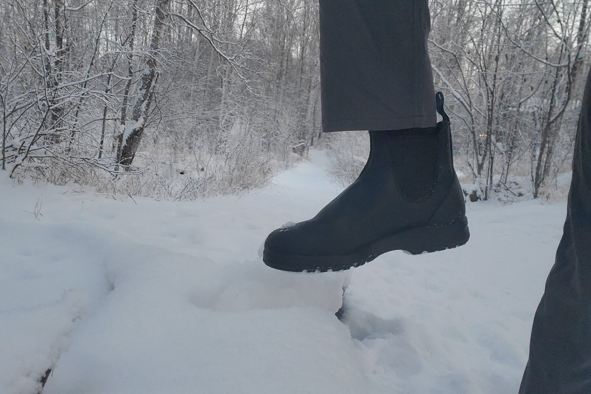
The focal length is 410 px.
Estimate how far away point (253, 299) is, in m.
0.595
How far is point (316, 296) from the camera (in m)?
0.636
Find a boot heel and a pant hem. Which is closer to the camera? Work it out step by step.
Boot heel: pixel (434, 237), depth ≈ 59.8 cm
Pant hem: pixel (380, 123), depth ≈ 54.2 cm
Depths: 54.2 < 59.8
Answer: pant hem
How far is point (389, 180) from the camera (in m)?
0.598
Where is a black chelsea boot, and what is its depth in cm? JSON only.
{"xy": [383, 206], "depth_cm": 59.7}
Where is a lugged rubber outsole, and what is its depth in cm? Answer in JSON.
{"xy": [378, 248], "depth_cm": 59.6}
